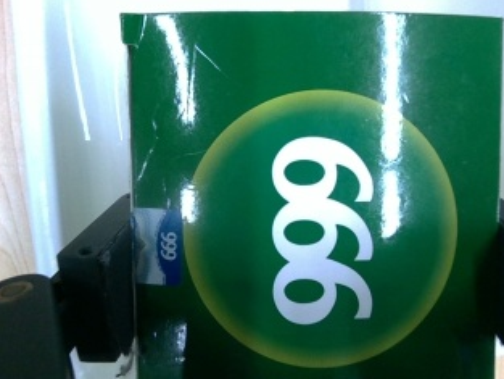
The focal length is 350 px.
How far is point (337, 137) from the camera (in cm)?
7.0
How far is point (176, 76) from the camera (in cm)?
6.9
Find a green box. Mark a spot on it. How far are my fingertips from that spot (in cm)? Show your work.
Where the fingertips would meet: at (303, 205), depth: about 11.2 cm
Green box: at (316, 116), depth: about 7.0 cm
Ahead = object depth - fingertip depth = 7.0 - 11.2 = -4.2 cm
Right of the fingertips: about -0.1 cm
Down from the fingertips: about -2.0 cm
Straight-line distance = sqrt(ahead^2 + right^2 + down^2) = sqrt((-4.2)^2 + (-0.1)^2 + (-2.0)^2) = 4.7 cm
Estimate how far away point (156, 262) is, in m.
0.073
